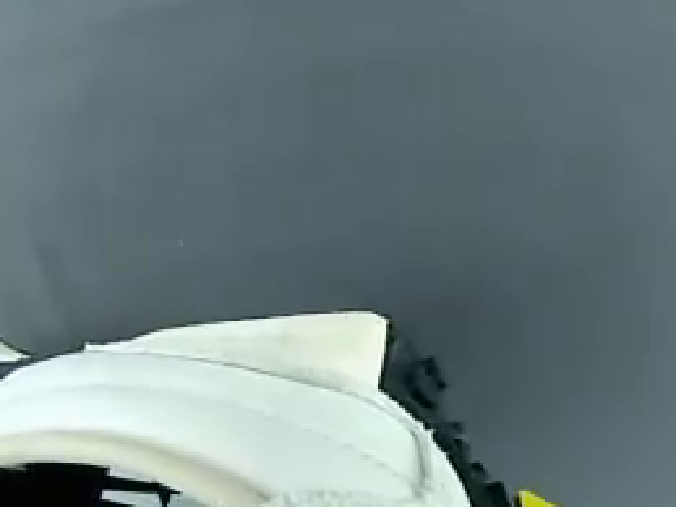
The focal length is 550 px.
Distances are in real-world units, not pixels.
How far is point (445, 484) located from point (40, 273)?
1.340 feet

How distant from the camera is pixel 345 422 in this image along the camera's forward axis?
3.33 inches

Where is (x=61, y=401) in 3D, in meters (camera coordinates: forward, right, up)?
(0.083, -0.048, -0.023)

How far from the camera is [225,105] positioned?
0.403 metres

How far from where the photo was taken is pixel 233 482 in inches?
2.90

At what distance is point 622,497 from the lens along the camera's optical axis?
31.3 cm

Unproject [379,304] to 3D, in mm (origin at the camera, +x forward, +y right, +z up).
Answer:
(360, 27, -33)

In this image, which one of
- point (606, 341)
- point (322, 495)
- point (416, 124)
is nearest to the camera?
point (322, 495)

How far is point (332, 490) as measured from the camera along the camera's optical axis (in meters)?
0.073

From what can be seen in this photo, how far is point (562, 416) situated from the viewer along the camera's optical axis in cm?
33.1

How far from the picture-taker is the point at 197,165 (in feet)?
1.298

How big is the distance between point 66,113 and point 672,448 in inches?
21.33

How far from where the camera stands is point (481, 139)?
1.232ft

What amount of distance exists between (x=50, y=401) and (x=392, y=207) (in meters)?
0.307

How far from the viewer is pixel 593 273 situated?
13.67 inches

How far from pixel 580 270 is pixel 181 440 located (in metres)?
0.331

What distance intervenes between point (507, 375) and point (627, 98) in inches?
9.16

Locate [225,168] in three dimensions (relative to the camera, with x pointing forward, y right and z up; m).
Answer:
(0.393, -0.083, 0.061)

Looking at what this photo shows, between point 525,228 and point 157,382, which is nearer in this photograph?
point 157,382

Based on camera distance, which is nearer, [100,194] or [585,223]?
[585,223]

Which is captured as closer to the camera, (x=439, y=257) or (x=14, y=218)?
(x=439, y=257)

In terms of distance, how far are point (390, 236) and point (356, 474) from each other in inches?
11.71

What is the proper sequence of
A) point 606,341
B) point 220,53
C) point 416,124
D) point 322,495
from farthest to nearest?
point 220,53 > point 416,124 > point 606,341 > point 322,495
